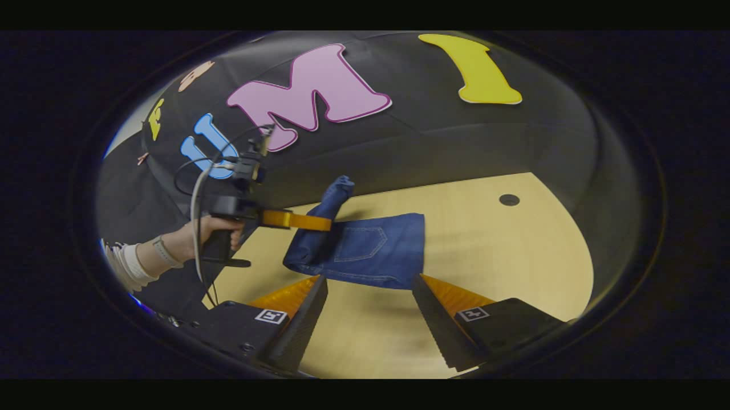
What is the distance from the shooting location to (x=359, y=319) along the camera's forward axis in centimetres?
26.8

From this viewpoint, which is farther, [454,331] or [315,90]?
[315,90]

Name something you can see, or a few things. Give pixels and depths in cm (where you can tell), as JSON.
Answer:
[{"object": "table", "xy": [513, 256], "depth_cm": 23.4}, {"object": "cable", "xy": [194, 196]}, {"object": "jeans", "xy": [370, 250], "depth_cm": 37.0}]

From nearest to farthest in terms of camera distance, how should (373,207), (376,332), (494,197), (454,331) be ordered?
1. (454,331)
2. (376,332)
3. (494,197)
4. (373,207)

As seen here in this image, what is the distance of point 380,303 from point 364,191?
41.3 centimetres

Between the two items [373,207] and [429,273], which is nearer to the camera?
[429,273]

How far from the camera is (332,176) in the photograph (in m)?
0.559

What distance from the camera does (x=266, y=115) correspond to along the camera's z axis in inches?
14.44

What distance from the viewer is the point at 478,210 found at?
0.364 metres

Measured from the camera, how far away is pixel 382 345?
21.0 cm

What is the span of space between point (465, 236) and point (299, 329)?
342mm

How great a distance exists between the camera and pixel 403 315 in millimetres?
246

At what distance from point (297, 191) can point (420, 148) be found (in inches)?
17.38

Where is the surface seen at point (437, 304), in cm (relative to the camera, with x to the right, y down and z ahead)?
(4.7, 7.1, 9.8)

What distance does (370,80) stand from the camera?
290mm

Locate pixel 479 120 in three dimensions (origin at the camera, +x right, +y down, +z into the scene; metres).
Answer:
(0.269, -0.240, 0.322)

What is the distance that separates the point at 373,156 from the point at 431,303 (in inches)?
17.39

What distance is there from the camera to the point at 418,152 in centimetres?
44.5
